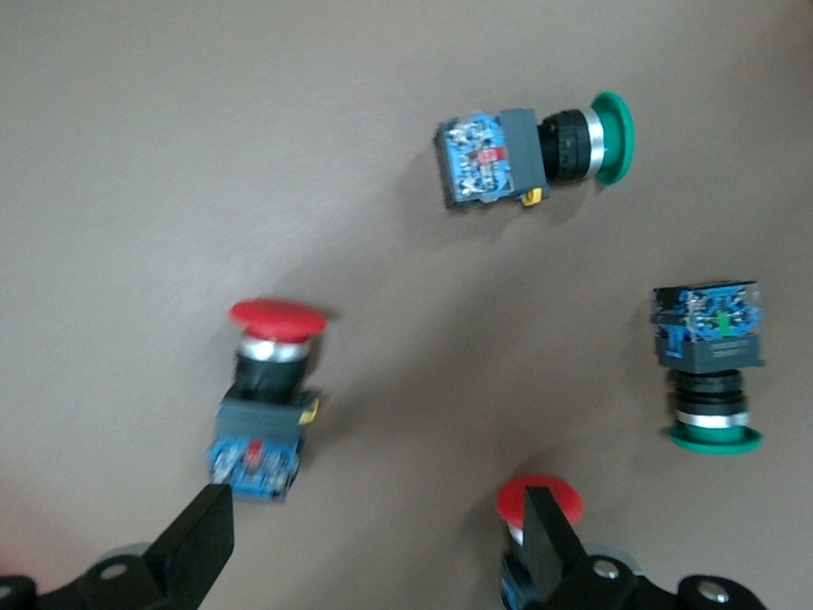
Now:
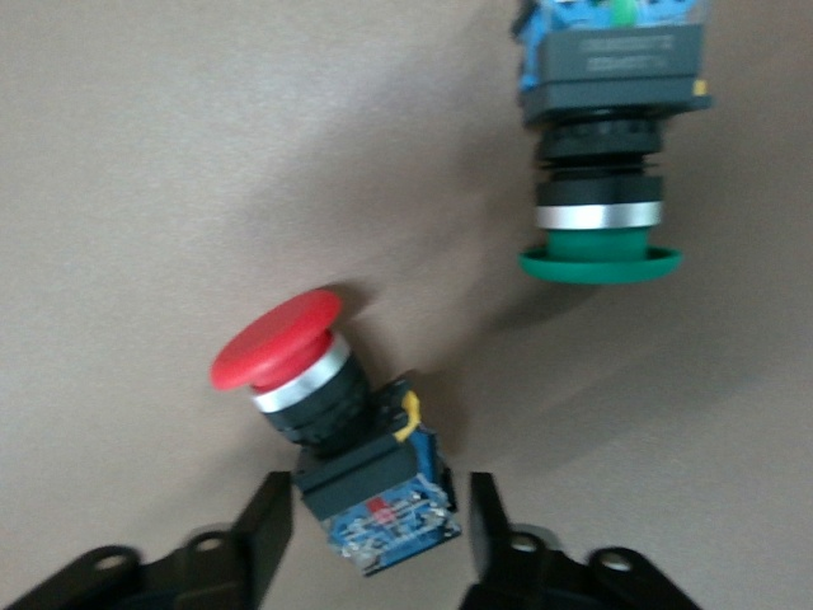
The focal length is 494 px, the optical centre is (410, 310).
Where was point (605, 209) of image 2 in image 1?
[724, 418]
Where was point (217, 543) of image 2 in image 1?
on the gripper
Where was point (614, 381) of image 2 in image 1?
[715, 501]
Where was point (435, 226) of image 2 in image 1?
[615, 421]
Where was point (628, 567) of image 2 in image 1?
on the gripper
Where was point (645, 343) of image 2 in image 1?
[730, 476]
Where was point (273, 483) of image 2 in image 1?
on the gripper
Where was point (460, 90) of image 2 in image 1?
[628, 350]
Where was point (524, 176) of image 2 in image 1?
[661, 390]
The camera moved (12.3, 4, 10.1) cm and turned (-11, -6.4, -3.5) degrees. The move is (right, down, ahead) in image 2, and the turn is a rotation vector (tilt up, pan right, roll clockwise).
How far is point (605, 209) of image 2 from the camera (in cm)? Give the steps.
Same point in image 1: (724, 418)
Lens distortion: small
With the camera's turn undone = (724, 418) rotated by (11, 6.4, 3.5) degrees = (792, 348)
Parallax in x = 792 - 605 = 187 px
Pixels from centre = 792 - 410 = 382 px
Depth = (focal length * move right - pixels from centre * move ahead) / parallax = (494 * 12.3 - 382 * 10.1) / 187 = (6076.2 - 3858.2) / 187 = 2218 / 187 = 11.9 cm
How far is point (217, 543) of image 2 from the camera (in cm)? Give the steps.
Same point in image 1: it moves with the camera, so can't triangulate
Estimated depth ≈ 11.3 cm
